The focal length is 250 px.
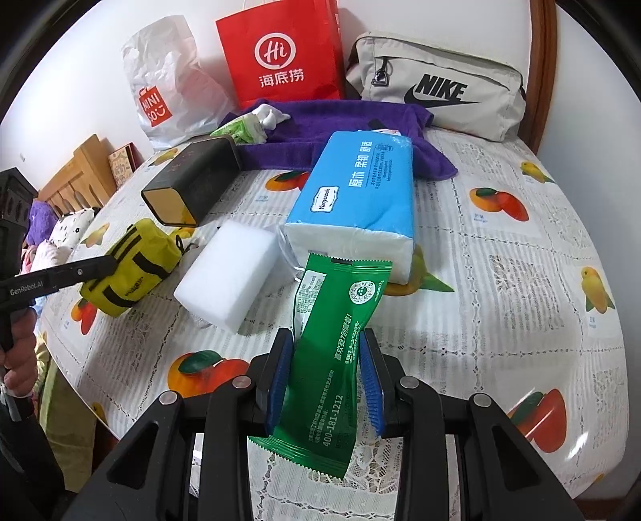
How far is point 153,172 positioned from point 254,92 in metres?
0.28

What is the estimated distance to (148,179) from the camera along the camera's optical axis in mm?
383

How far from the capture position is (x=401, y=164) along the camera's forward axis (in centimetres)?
18.7

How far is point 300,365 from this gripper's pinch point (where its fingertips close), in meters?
0.02

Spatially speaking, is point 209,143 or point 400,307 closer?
point 400,307

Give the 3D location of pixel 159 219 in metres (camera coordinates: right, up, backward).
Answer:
(-0.223, 0.071, -0.270)

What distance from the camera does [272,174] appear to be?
0.996 feet

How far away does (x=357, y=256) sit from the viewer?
0.17 metres

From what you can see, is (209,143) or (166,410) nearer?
(166,410)

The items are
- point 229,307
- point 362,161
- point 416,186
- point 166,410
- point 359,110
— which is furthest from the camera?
point 359,110

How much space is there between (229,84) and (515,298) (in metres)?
0.66

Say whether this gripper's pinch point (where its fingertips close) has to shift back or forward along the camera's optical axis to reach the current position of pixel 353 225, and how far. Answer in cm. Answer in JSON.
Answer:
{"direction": "forward", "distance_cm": 2.4}

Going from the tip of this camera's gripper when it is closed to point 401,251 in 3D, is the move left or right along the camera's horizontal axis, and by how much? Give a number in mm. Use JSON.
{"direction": "right", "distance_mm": 49}

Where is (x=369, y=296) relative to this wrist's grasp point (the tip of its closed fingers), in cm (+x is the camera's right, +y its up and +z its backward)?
(2.3, 2.3, -0.5)

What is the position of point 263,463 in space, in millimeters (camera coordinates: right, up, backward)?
(-40, -122, -119)

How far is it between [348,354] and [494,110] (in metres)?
0.48

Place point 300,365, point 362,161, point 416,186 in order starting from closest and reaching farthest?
point 300,365
point 362,161
point 416,186

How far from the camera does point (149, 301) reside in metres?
0.20

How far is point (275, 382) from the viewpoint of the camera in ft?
0.26

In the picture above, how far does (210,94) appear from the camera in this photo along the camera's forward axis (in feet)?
1.28

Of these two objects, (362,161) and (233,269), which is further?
(362,161)

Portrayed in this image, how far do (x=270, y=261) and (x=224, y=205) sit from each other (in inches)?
5.62

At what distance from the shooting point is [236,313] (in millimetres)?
163

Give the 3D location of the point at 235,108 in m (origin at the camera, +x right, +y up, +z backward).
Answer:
(-0.212, 0.384, -0.456)

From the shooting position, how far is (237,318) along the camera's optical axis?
16.4cm

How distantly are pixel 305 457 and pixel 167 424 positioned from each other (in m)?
0.07

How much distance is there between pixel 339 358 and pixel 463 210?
0.696 feet
